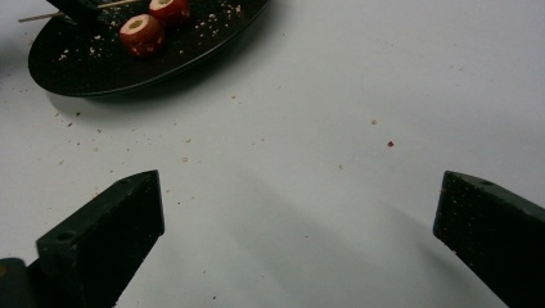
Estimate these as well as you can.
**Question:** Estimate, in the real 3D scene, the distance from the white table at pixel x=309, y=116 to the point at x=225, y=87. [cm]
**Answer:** 6.3 centimeters

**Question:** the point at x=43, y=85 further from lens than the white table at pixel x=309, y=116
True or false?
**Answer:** true

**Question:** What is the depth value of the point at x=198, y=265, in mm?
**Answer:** 120 millimeters

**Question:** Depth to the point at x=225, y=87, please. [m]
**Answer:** 0.183 meters

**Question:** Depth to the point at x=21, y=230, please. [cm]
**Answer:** 15.1 centimeters

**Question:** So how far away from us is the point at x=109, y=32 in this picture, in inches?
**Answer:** 9.5 inches

